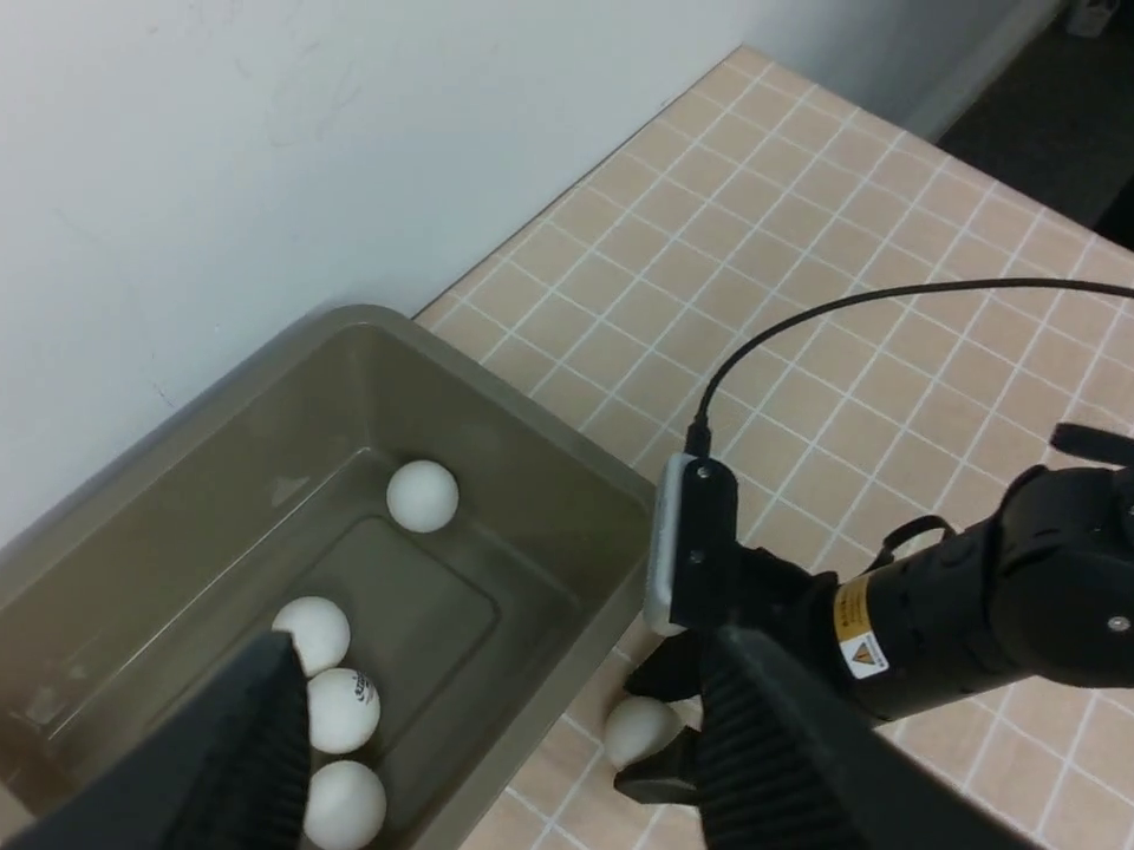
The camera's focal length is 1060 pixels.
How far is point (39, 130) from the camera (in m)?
0.368
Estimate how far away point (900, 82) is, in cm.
147.6
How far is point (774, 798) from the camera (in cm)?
9.4
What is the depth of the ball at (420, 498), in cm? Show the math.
Actual size ~ 3.9 cm
Edges: (397, 522), (448, 471)
Apparent size = sqrt((448 - 397)**2 + (522 - 471)**2) = 72 px
Depth = focal length * actual size / apparent size = 1060 * 3.9 / 72 = 57.4 cm
